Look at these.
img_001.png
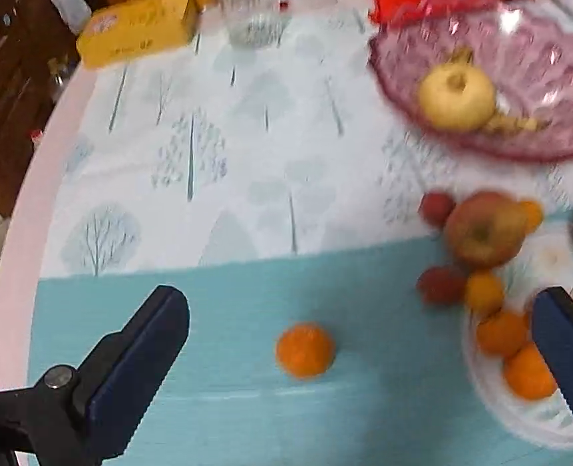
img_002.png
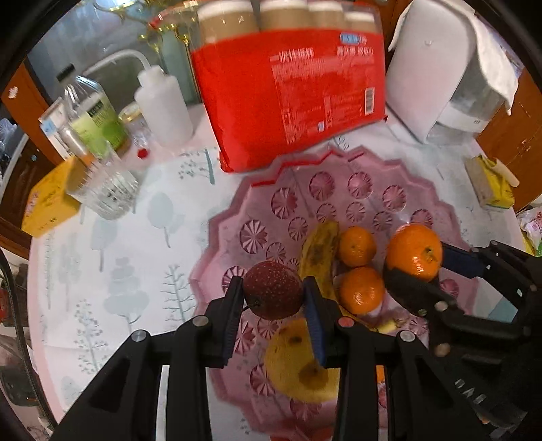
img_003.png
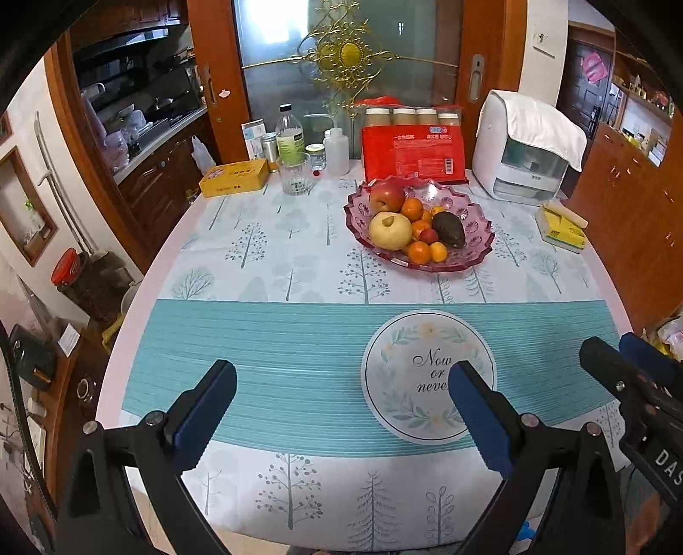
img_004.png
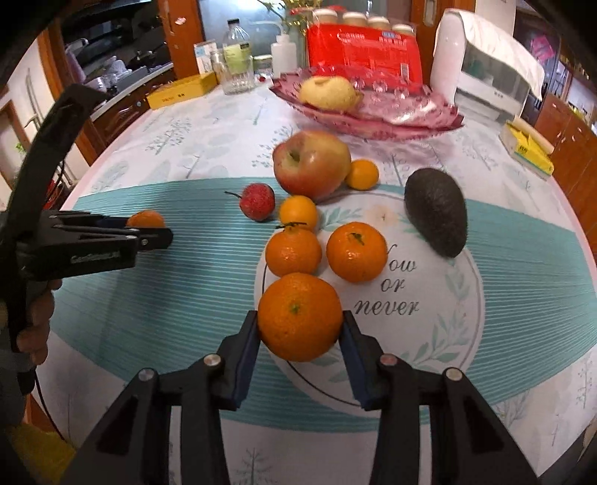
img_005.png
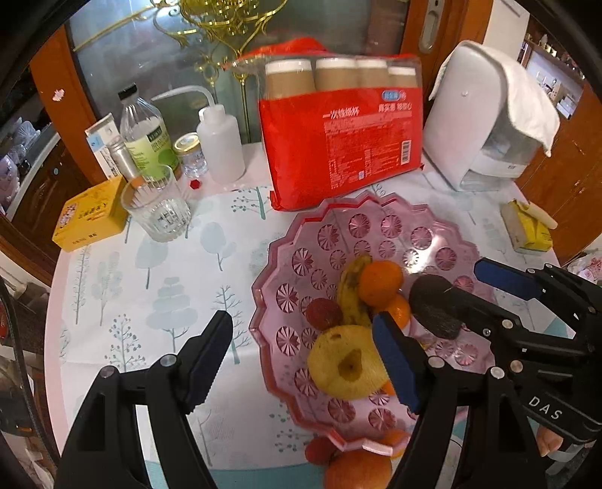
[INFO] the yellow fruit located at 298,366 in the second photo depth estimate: 11.1 cm
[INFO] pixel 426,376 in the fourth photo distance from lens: 6.9 cm
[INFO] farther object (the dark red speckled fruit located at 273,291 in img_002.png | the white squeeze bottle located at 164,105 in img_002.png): the white squeeze bottle
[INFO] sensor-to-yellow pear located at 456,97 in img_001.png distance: 32.1 cm
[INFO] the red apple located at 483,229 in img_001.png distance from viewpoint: 27.9 cm
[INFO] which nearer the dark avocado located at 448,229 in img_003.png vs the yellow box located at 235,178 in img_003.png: the dark avocado
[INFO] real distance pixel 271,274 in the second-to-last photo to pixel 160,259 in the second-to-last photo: 11.2 cm
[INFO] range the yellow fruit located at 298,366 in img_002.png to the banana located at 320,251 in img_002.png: 10.0 cm
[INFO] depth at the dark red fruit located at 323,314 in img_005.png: 21.9 cm
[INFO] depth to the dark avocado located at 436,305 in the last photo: 20.7 cm
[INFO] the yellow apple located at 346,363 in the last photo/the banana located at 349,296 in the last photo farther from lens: the banana
